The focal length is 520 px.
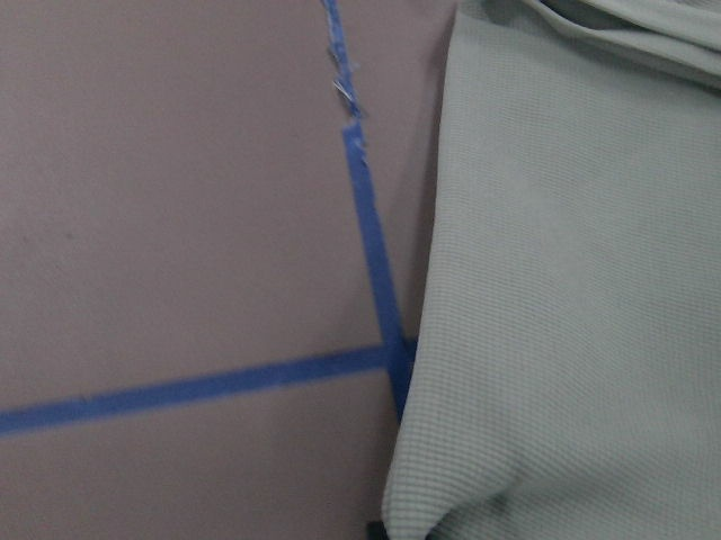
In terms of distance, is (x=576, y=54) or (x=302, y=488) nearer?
(x=302, y=488)

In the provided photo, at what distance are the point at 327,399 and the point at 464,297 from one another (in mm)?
69

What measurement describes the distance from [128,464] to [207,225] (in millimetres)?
105

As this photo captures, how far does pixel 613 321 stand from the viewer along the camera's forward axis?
214mm

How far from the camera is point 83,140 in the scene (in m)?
0.26

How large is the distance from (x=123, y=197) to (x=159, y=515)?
14.1 centimetres

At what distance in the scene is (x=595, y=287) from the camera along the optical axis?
219 mm

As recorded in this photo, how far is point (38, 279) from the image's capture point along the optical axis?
23.4 cm

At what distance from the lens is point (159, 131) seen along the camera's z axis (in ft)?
0.85

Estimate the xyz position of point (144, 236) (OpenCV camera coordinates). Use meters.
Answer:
(-0.099, -0.017, 0.239)

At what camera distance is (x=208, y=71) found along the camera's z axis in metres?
0.27

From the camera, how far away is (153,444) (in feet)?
0.69

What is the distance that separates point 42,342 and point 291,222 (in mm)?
119

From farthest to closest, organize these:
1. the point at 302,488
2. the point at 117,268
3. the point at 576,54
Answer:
the point at 576,54 → the point at 117,268 → the point at 302,488

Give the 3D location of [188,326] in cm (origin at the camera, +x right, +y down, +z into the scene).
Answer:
(-7.4, 2.3, 22.5)

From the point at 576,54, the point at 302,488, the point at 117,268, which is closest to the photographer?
the point at 302,488

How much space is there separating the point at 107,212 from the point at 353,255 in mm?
117

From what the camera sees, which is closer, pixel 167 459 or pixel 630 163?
pixel 167 459

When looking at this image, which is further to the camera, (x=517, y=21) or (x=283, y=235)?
(x=517, y=21)

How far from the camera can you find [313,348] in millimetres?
220

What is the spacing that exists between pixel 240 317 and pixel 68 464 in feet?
0.29

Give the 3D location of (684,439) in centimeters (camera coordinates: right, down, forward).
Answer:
(11.9, 6.2, 19.3)

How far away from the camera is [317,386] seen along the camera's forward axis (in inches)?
8.49
